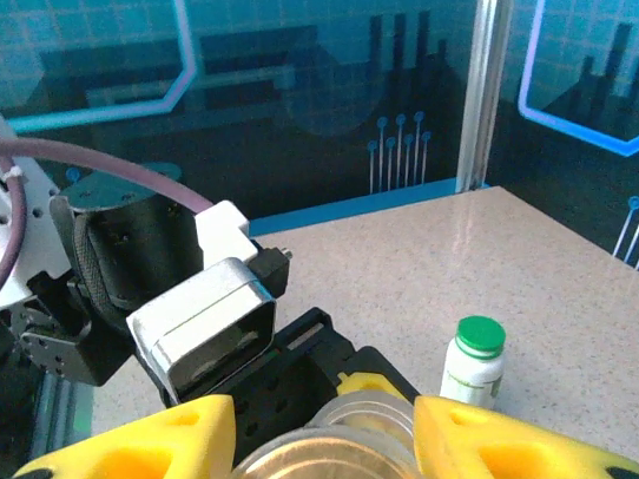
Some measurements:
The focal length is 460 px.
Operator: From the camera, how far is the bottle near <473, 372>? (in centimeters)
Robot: Around 38.8 cm
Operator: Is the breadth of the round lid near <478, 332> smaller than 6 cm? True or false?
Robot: True
